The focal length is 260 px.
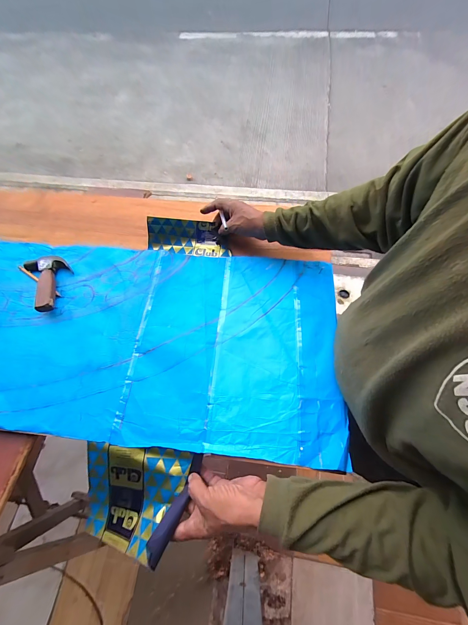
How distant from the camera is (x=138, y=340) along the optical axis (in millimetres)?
505

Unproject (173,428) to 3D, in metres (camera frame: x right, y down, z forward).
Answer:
(-0.102, 0.195, 0.432)

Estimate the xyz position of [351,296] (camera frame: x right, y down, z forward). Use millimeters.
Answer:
(762, -102, 1664)

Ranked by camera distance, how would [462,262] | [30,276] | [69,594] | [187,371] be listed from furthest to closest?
[69,594]
[30,276]
[187,371]
[462,262]

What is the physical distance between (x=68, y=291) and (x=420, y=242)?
63.4 centimetres

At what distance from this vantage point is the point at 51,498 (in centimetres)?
114.3

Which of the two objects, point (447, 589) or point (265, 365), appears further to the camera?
point (265, 365)

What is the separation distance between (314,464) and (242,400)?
0.148 meters

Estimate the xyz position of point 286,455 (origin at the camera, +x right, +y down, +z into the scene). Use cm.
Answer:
(8.4, 22.8, 41.0)

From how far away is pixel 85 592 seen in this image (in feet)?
3.314

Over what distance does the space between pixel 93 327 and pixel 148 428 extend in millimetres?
233

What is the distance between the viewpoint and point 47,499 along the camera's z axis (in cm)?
113.4

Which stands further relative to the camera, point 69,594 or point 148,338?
point 69,594

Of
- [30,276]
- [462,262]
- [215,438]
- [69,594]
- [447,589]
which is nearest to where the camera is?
[462,262]

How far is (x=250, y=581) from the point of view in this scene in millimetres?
848

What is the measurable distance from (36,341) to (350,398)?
58.6 cm

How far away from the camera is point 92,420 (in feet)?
1.445

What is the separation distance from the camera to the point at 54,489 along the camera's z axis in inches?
45.90

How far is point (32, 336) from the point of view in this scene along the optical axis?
1.688 ft

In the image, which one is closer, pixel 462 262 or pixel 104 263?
pixel 462 262

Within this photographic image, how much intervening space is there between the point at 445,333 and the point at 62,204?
2.776ft

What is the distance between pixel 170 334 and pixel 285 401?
0.813 ft

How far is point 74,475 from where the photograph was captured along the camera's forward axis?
123.6 centimetres
